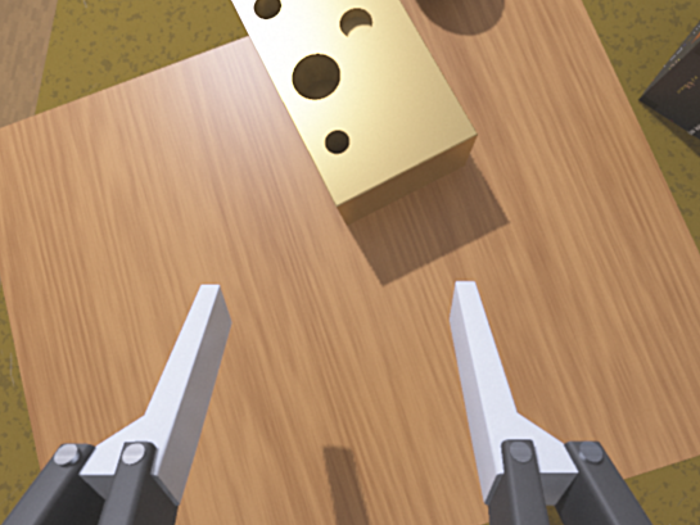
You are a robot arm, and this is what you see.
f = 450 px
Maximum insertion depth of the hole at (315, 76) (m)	0.021
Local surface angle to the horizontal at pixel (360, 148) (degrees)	0
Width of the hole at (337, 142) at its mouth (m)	0.011
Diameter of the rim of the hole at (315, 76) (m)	0.022
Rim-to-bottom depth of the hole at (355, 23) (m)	0.006
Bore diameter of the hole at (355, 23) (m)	0.014
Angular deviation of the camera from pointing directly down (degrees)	10
